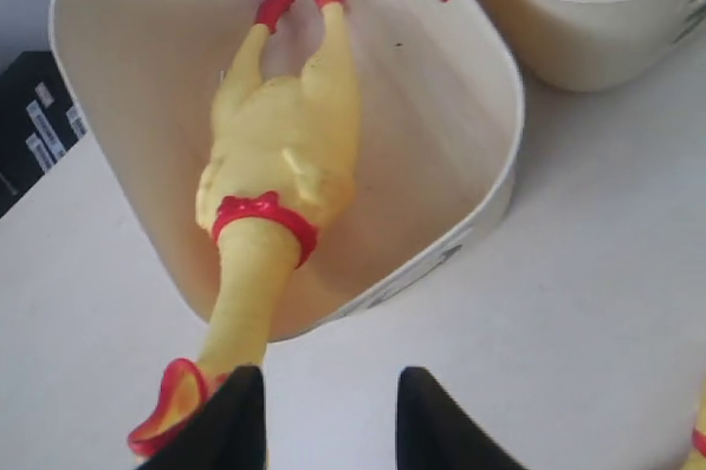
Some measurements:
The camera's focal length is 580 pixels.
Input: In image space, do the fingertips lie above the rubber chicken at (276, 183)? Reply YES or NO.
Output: NO
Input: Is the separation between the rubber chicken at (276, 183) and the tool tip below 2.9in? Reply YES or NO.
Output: NO
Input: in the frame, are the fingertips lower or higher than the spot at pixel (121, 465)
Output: higher
